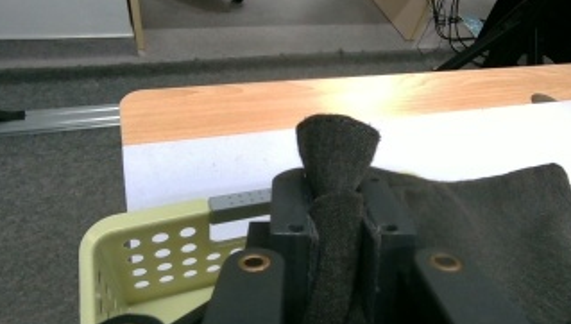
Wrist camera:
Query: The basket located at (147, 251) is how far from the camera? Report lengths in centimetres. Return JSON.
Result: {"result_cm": 21.8}
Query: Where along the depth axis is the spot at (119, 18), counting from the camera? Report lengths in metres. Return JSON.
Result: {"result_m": 1.277}
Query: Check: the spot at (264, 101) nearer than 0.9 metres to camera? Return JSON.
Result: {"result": true}
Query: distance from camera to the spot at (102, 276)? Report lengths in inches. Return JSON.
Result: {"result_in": 7.8}
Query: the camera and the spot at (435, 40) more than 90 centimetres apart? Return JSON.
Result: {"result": true}
